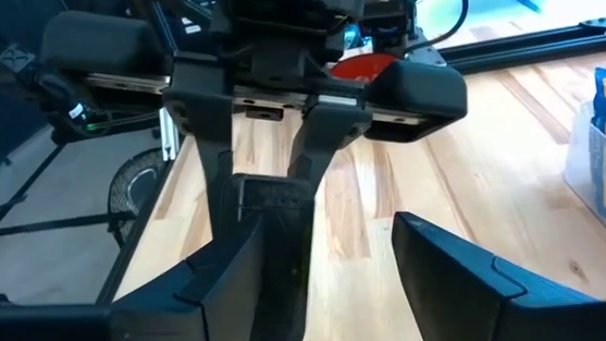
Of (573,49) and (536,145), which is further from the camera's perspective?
(573,49)

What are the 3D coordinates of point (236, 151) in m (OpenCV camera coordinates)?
(-0.100, -0.028, 0.536)

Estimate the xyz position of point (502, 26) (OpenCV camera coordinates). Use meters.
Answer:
(0.381, -0.275, 0.675)

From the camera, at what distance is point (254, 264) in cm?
9.1

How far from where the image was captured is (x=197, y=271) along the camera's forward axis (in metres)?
0.069

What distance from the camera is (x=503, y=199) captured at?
373 mm

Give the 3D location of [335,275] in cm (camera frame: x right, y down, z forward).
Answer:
(3.2, 10.2, 34.4)

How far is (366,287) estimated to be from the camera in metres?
0.327

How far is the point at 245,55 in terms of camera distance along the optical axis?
0.157 m

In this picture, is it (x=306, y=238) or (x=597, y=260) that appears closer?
(x=306, y=238)

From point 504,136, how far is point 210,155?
1.360ft

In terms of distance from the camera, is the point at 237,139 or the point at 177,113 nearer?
the point at 177,113

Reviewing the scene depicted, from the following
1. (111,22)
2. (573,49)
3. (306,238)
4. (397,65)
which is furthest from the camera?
(573,49)

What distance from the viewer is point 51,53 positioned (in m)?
0.136

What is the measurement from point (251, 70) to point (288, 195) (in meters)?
0.067

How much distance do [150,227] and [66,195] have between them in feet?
6.524

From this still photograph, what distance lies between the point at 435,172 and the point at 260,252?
0.367m

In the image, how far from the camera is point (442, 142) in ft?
1.517

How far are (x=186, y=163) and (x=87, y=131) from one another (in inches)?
10.50

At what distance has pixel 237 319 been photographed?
0.079m

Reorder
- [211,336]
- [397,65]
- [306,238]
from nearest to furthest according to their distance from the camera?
[211,336] < [306,238] < [397,65]

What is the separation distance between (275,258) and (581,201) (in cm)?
37.3

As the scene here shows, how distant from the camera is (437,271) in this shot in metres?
0.086
